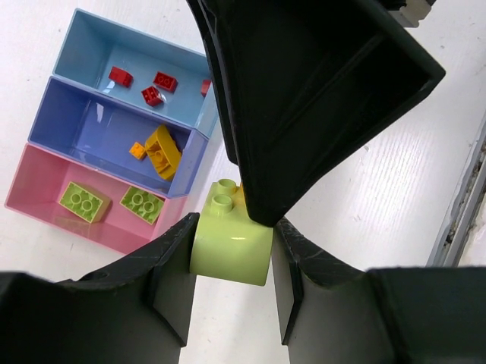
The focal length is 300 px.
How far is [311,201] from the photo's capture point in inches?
14.22

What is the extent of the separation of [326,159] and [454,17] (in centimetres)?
37.6

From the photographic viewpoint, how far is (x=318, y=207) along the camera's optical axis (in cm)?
36.1

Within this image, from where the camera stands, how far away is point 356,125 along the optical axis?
0.321ft

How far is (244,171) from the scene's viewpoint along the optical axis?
10.6cm

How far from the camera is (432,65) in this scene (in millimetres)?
82

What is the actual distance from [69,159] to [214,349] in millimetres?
282

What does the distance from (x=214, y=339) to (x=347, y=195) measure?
0.798 ft

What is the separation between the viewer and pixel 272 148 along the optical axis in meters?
0.102

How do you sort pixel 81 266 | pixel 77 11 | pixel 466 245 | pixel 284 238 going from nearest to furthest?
pixel 284 238
pixel 77 11
pixel 466 245
pixel 81 266

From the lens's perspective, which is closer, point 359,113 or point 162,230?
point 359,113

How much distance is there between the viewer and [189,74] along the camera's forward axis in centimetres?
36.3

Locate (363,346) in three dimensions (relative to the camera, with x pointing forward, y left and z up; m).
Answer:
(0.041, -0.017, -0.022)

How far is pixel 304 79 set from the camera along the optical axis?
90 mm

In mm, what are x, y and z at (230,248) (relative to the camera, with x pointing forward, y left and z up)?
(117, 6, -24)

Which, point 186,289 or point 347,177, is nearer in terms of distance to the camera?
point 186,289

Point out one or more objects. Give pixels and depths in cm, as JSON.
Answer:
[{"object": "lime brick", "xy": [232, 247], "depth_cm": 11.7}]

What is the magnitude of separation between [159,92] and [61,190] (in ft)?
0.585
